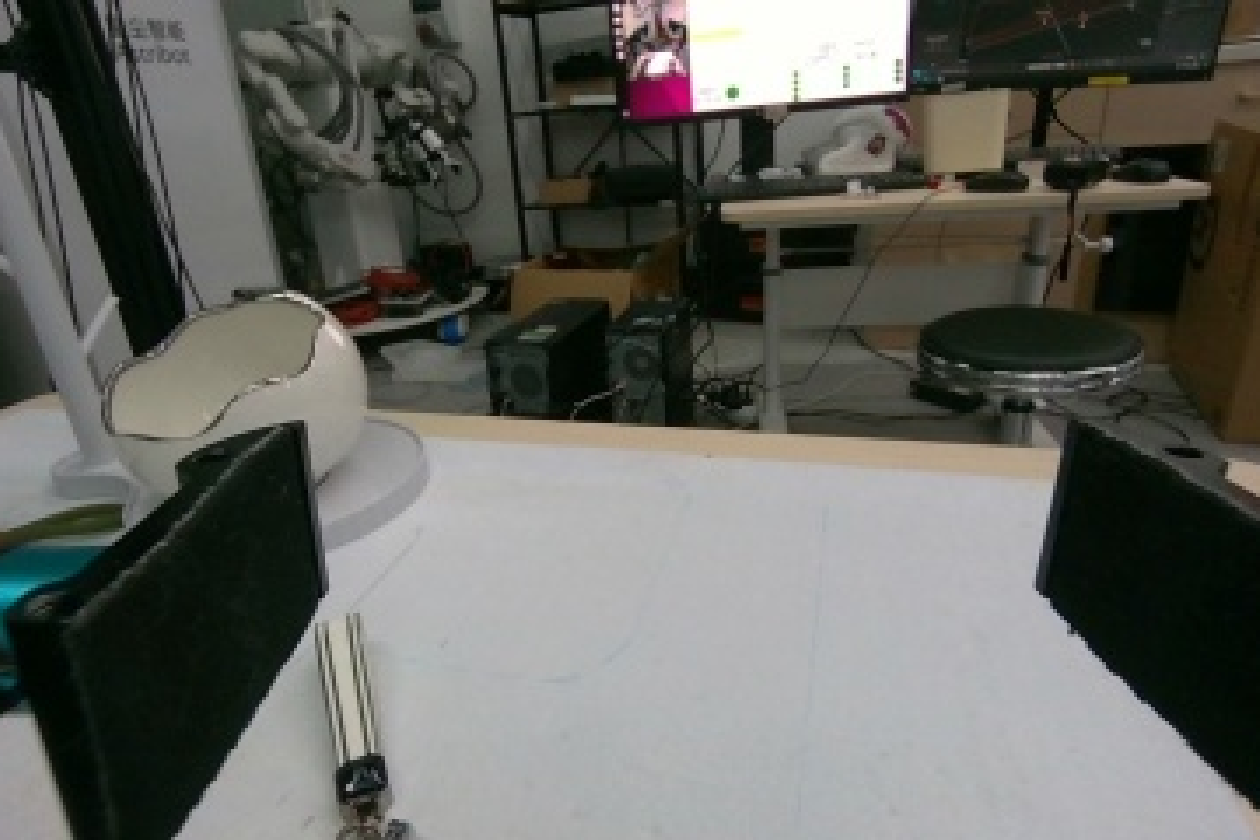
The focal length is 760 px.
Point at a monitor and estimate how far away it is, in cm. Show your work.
Location: (719, 57)
Endpoints: (621, 61), (904, 61)
Apparent size = 904 − 621 = 283 px
Physical size ≈ 58.0 cm
Depth = focal length × physical size ÷ apparent size = 760 × 58.0 ÷ 283 = 155.8 cm
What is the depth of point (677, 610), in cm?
32.2
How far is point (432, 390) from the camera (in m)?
2.517
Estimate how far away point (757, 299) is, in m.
2.841
